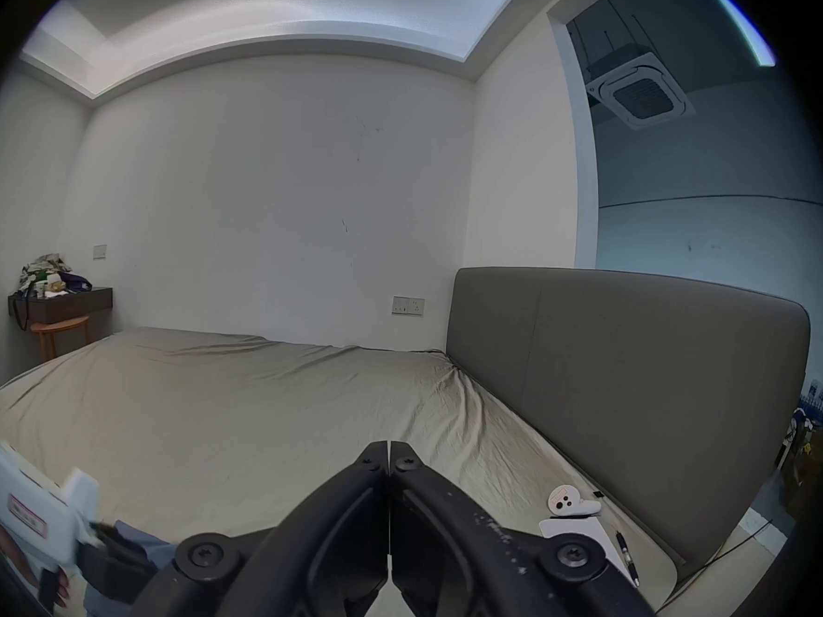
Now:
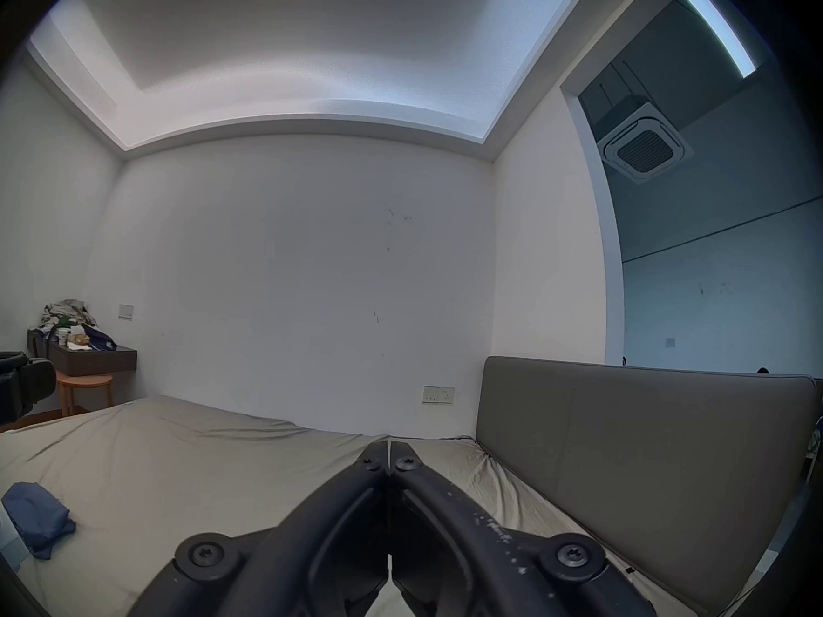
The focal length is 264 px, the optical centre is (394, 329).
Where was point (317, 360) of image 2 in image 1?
[285, 272]
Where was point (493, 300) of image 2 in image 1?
[466, 213]
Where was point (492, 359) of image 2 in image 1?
[463, 271]
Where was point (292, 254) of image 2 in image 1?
[259, 169]
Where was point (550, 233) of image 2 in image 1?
[525, 144]
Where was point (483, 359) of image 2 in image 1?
[454, 271]
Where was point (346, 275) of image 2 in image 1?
[314, 186]
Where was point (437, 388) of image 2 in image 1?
[407, 298]
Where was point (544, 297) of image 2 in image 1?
[515, 207]
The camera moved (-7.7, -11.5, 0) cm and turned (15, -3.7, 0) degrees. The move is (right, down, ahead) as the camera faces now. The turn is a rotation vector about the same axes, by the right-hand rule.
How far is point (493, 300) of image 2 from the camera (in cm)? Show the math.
Match in image 1: (466, 213)
Lens distortion: too large to triangulate
Depth by eye ~ 150.6 cm
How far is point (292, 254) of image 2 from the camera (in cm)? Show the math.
Match in image 1: (259, 169)
Lens distortion: too large to triangulate
Depth by eye ~ 139.4 cm
